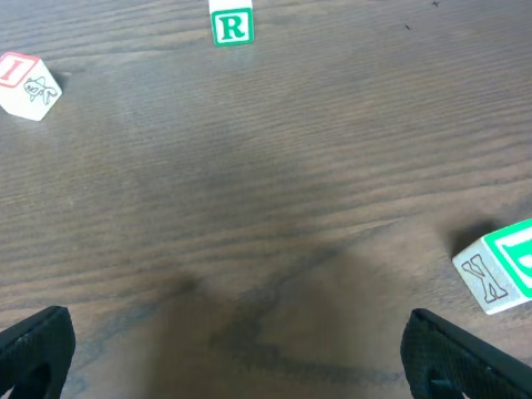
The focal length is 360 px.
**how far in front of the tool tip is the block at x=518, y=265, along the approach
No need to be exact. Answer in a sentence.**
The along-axis distance from the fingertips to the block at x=518, y=265 works out to 2 in.

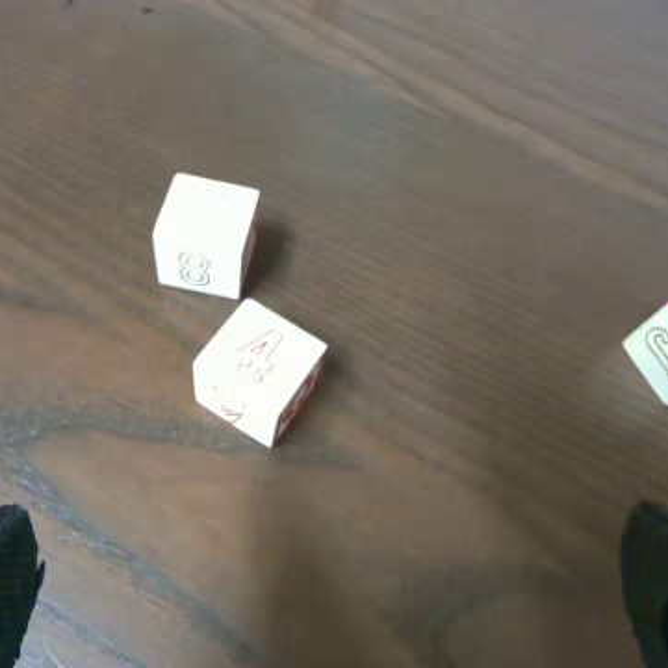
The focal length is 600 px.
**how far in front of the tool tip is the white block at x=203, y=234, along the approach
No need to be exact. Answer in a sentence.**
The along-axis distance from the fingertips to the white block at x=203, y=234 works out to 5 in.

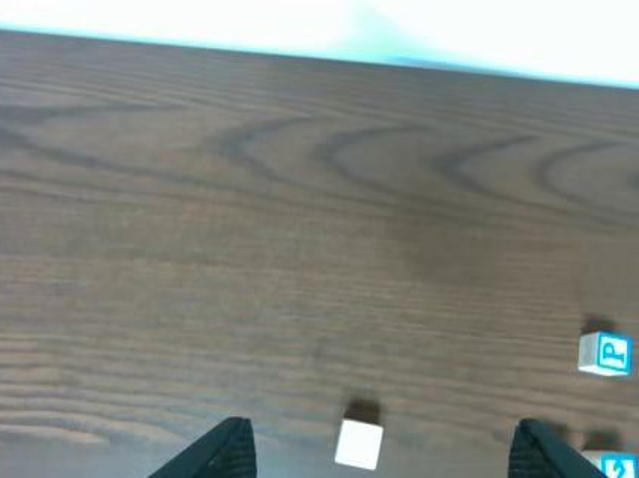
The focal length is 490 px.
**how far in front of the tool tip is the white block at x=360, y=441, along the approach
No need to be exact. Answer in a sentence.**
The along-axis distance from the fingertips to the white block at x=360, y=441 works out to 8 in.

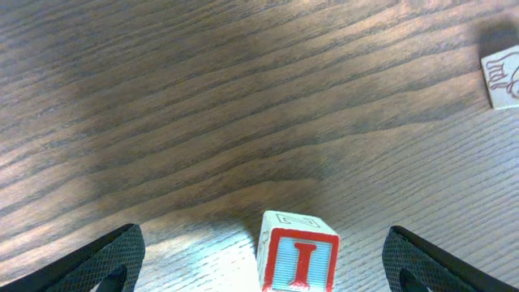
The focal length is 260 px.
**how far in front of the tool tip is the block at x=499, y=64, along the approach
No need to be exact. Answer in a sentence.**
The along-axis distance from the fingertips to the block at x=499, y=64 works out to 3 in.

